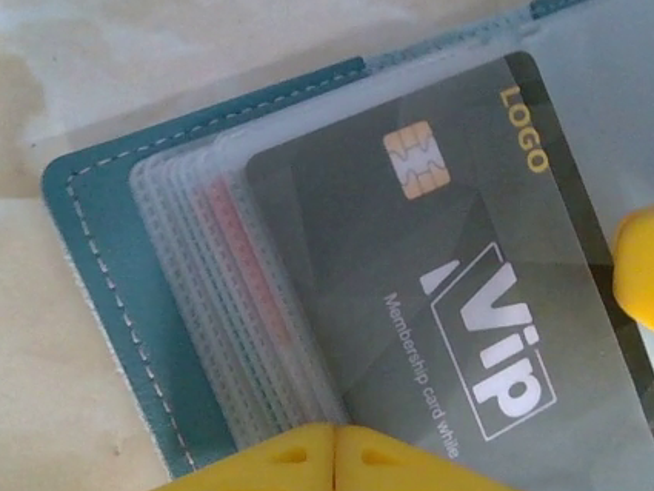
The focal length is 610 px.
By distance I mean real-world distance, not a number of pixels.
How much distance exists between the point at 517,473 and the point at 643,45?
0.093m

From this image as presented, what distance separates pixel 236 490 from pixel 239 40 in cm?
7.6

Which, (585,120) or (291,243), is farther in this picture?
(585,120)

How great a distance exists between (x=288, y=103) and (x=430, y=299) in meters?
0.043

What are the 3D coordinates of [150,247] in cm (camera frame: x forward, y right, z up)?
(9.6, -2.8, 0.0)

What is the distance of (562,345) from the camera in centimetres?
10.3

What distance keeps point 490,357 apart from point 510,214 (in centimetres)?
2.4

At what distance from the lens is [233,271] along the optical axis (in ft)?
0.304

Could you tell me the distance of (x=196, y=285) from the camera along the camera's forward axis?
94mm

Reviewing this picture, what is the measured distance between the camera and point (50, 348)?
92mm

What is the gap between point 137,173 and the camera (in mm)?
97

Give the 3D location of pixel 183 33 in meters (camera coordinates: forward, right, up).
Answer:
(0.106, -0.025, 0.037)

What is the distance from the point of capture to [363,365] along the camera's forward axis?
0.095m

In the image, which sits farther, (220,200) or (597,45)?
(597,45)

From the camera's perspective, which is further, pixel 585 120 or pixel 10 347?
pixel 585 120

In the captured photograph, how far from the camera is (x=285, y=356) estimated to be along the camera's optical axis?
0.307ft

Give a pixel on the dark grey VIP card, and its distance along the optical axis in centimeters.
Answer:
(463, 325), 9.9 centimeters

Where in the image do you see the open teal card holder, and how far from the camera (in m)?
(102, 239), 0.095 m

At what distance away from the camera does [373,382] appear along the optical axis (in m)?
0.095
